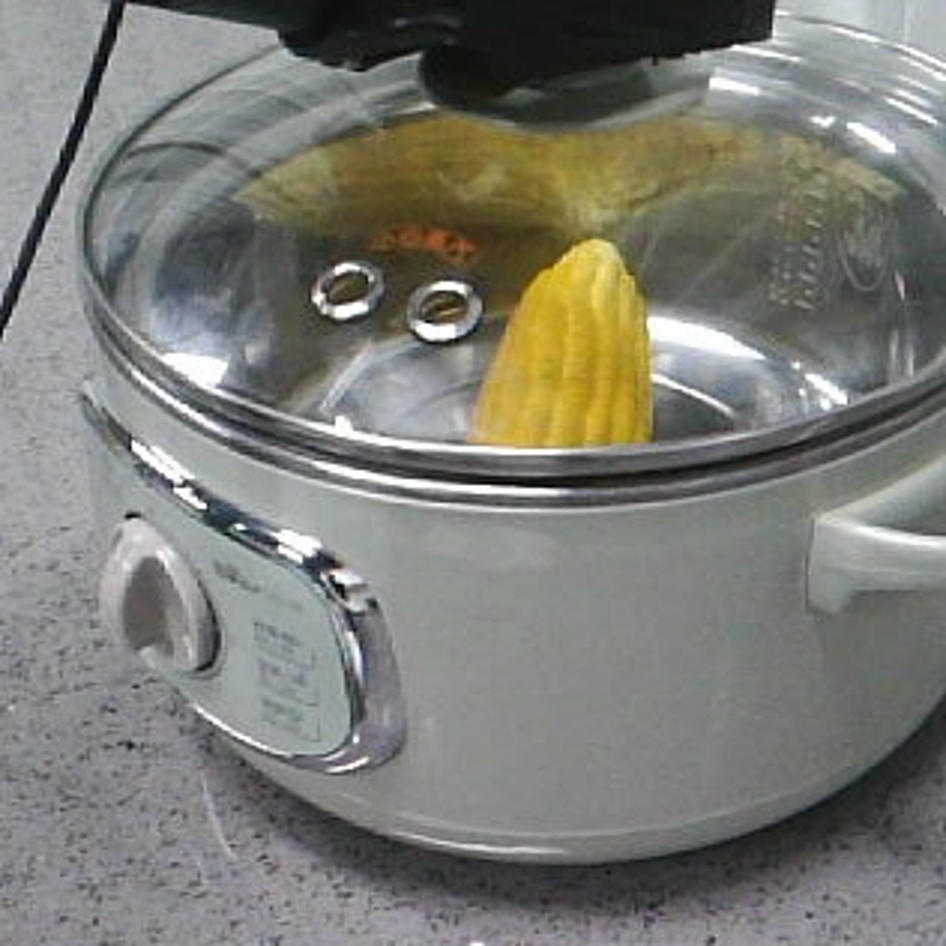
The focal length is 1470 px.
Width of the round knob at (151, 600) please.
Around 3.6 cm across.
